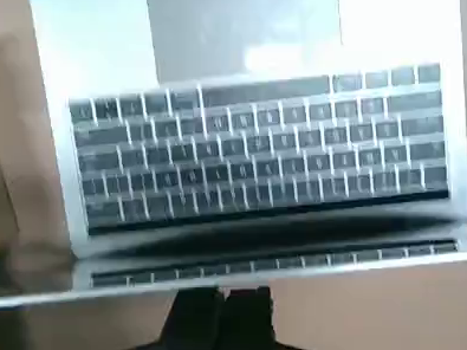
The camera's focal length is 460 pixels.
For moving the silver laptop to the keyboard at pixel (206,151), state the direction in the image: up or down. Down
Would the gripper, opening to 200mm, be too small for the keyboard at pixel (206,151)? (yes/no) No
